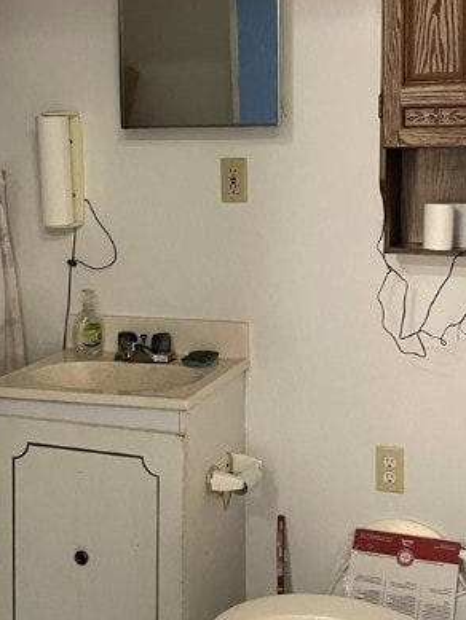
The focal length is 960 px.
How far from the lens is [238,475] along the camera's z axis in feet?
7.80

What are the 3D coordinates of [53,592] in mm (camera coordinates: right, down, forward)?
(-437, 685, 2394)

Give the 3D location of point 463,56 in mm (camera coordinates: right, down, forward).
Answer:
(508, -559, 2067)

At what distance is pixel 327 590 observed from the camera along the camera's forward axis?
99.7 inches

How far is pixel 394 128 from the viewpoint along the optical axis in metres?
2.14

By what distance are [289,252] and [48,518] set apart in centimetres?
89

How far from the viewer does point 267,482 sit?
2564mm

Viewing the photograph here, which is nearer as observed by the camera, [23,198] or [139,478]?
[139,478]

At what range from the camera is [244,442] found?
2566mm

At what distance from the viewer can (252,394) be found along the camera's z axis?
255 cm

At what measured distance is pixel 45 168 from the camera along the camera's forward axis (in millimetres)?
2580

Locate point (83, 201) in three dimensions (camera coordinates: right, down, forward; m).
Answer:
(-0.42, -0.30, 2.65)

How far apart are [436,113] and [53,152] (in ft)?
3.42

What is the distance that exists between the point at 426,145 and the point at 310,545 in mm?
1097

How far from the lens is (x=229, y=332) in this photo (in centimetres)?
253

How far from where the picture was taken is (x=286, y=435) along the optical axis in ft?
8.29

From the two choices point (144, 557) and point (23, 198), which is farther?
point (23, 198)

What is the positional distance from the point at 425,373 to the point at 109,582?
2.99 ft

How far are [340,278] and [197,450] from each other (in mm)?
556

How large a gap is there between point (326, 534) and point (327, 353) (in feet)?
1.57
